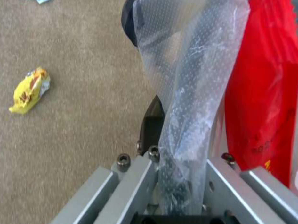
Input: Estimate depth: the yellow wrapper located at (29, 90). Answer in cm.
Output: 36.9 centimeters.
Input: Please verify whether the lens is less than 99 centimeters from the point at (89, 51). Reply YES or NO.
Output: YES.
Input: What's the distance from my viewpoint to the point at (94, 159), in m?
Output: 0.356 meters.
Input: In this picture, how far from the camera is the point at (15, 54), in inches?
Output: 16.4 inches.
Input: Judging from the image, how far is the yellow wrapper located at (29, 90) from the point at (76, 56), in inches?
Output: 5.2 inches.
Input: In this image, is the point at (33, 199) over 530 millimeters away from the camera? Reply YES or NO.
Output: NO.
